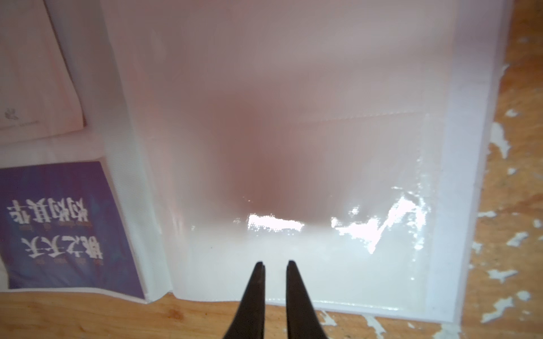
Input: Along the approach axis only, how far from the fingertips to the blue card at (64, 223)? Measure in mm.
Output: around 56mm
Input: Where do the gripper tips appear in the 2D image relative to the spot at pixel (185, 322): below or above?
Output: above
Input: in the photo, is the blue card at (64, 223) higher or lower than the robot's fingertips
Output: higher
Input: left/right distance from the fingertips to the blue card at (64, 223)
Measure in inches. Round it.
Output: 7in left
